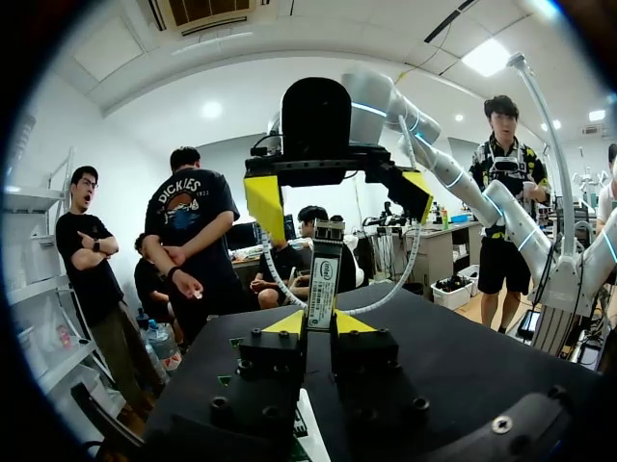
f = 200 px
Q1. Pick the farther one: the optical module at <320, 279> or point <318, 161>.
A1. point <318, 161>

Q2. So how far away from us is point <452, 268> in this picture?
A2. 181.4 cm

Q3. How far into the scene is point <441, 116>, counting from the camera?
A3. 280.9 cm

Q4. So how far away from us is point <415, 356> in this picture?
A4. 30.1 cm

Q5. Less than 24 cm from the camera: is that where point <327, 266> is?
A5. yes

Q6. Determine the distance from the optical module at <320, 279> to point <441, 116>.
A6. 420.4 cm

